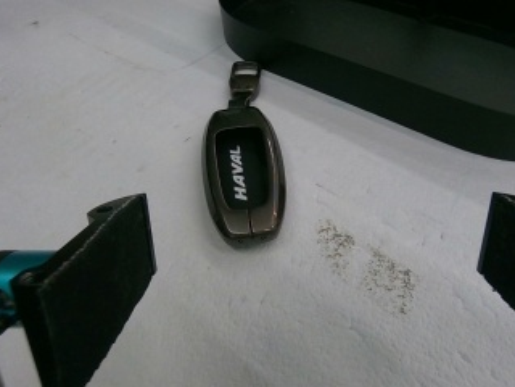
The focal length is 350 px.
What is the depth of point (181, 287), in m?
0.151
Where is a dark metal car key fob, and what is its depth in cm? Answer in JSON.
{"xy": [243, 176], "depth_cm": 17.4}
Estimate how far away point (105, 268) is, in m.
0.071
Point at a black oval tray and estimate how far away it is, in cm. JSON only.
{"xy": [490, 74], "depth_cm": 24.6}
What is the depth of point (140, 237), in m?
0.086
